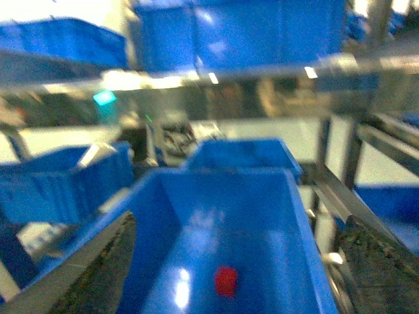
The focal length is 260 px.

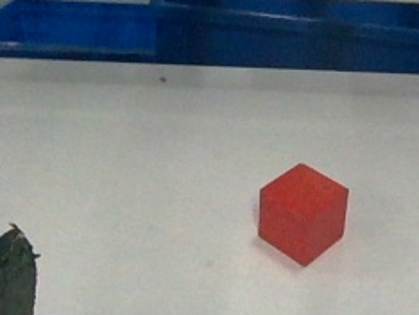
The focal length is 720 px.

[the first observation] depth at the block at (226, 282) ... 489 mm
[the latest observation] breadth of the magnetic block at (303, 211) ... 52 mm
